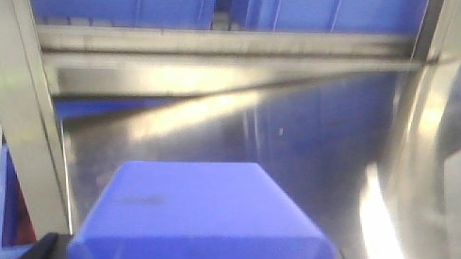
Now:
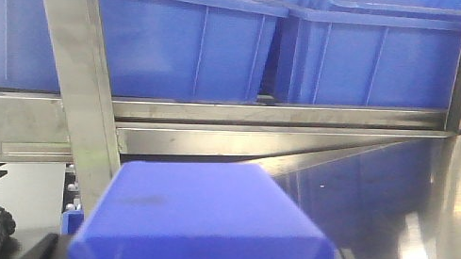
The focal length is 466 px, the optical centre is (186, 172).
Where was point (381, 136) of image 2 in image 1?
[345, 67]
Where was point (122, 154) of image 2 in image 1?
[53, 96]
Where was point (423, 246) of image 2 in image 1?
[385, 204]
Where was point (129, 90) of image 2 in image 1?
[57, 9]
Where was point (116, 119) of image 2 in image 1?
[43, 51]
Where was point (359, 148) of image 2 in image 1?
[322, 81]
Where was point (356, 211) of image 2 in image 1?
[316, 161]
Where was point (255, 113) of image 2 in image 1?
[208, 42]
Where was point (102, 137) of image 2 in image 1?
[27, 76]
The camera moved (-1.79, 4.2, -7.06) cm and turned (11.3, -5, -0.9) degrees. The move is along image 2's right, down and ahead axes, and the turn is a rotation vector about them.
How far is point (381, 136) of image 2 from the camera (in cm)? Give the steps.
Same point in image 1: (345, 67)
Lens distortion: small
Corrected for the turn = (345, 67) rotated by (-11.3, 5, 0.9) degrees = (388, 162)
Parallax in y = 162 − 136 = 26 px
Pixels from centre = 162 − 172 = -10 px
Depth = (focal length × move down − pixels from centre × move ahead) / parallax = (466 × 4.2 − (-10) × (-7.06)) / 26 = (1957.2 − 70.6) / 26 = 1886.6 / 26 = 72.6 cm
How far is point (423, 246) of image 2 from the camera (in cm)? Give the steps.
Same point in image 1: (385, 204)
Lens distortion: small
Corrected for the turn = (385, 204) rotated by (-11.3, 5, 0.9) degrees = (442, 306)
Parallax in y = 306 − 246 = 60 px
Pixels from centre = 306 − 172 = 134 px
Depth = (focal length × move down − pixels from centre × move ahead) / parallax = (466 × 4.2 − 134 × (-7.06)) / 60 = (1957.2 − (-946.04)) / 60 = 2903.24 / 60 = 48.4 cm
